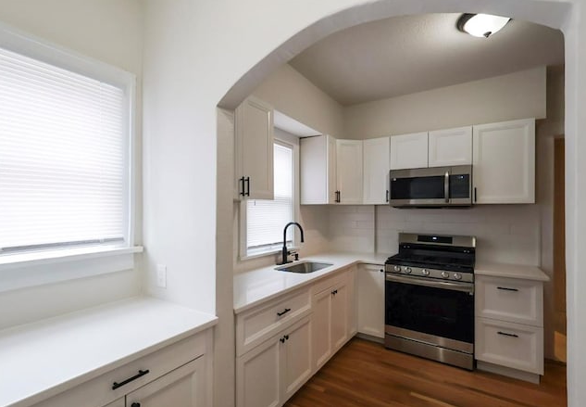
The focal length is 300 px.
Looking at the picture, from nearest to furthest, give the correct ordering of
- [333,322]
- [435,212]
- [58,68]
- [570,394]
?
[570,394]
[58,68]
[333,322]
[435,212]

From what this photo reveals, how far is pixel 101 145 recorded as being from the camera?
5.62 feet

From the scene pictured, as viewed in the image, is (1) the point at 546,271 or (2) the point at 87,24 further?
(1) the point at 546,271

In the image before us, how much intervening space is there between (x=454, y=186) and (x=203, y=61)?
8.05ft

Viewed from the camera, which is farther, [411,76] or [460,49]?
[411,76]

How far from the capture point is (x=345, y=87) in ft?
10.7

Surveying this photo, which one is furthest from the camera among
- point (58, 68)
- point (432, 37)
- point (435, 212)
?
point (435, 212)

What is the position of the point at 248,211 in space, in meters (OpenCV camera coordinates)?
(-0.42, 0.08, 2.80)

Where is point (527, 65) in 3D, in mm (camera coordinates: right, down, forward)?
(2143, -1262, 2738)

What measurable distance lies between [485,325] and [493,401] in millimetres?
595

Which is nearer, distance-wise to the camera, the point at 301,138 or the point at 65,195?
the point at 65,195

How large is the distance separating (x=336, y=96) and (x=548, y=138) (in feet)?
7.07

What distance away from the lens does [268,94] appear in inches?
98.4

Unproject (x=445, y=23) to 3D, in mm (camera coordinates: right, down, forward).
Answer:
(1079, -1269, 2113)

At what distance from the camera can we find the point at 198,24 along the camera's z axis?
5.41 ft

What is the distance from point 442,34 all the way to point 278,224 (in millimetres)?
2189

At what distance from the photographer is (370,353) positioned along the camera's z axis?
294 centimetres

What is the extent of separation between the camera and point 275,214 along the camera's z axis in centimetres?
316

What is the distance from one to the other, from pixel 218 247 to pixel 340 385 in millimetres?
1681

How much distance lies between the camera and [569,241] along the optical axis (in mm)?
907

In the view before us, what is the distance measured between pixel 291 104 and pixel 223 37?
1.27 metres

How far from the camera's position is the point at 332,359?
2.82m

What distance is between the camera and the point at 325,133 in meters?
3.39
